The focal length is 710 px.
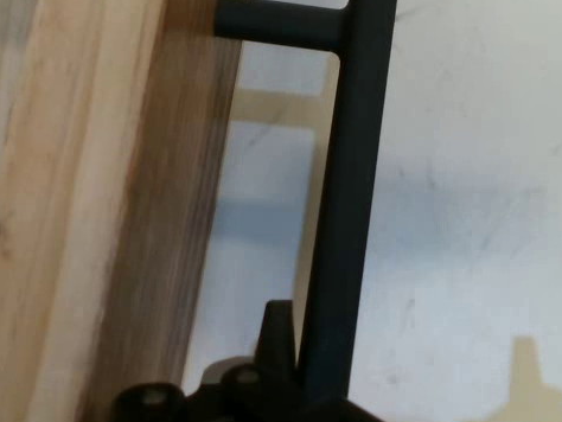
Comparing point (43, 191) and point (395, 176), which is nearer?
point (43, 191)

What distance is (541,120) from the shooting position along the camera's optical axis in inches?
10.93

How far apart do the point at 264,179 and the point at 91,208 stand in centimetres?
16.0

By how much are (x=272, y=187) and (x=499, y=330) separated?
10.0 centimetres

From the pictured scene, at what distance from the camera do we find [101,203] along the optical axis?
0.12 meters

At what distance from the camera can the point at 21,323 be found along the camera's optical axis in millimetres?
119

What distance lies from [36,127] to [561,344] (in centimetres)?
20.7

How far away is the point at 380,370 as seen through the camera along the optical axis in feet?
0.85

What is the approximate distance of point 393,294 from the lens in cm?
26.5

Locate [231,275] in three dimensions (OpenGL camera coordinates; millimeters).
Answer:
(-18, -24, -271)

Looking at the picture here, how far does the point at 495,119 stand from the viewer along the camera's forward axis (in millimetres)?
279

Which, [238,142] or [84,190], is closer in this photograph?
[84,190]

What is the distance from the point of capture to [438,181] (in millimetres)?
274

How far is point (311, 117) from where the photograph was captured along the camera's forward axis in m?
0.28

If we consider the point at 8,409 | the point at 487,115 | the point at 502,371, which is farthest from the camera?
the point at 487,115

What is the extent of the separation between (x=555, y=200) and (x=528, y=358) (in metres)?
0.06

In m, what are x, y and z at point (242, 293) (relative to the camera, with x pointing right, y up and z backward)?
(-0.014, -0.031, -0.269)

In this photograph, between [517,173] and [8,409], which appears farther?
[517,173]

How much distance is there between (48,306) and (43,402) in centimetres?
1.5

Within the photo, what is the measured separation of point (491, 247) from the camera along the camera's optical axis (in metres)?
0.27

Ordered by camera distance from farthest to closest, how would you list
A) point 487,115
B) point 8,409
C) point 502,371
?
point 487,115 → point 502,371 → point 8,409

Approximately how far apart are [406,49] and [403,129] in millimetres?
35

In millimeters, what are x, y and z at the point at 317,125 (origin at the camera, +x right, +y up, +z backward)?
(14, 34, -283)
